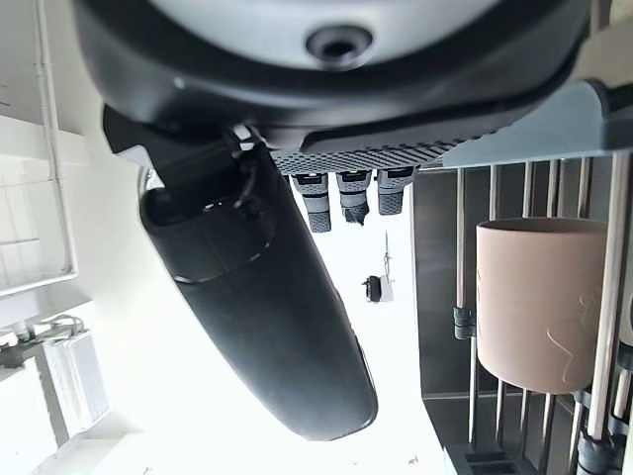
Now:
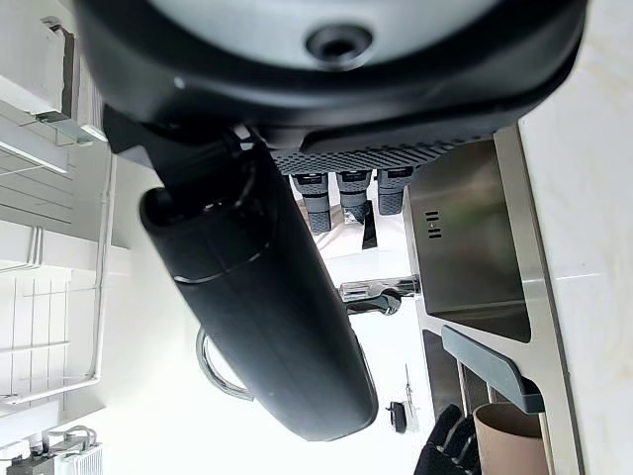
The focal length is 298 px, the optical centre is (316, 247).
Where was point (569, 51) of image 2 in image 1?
on the gripper
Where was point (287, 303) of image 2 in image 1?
on the gripper
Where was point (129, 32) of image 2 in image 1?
on the gripper
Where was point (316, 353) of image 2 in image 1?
on the gripper
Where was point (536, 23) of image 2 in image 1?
on the gripper
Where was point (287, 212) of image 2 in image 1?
on the gripper
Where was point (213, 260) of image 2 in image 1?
on the gripper
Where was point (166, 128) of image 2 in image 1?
on the gripper
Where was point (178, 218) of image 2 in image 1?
on the gripper
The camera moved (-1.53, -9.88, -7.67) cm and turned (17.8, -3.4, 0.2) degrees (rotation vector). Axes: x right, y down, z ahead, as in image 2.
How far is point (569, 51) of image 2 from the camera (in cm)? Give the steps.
Same point in image 1: it moves with the camera, so can't triangulate
Estimated depth ≈ 5.2 cm
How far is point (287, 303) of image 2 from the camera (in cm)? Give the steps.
Same point in image 1: it moves with the camera, so can't triangulate
Estimated depth ≈ 7.2 cm
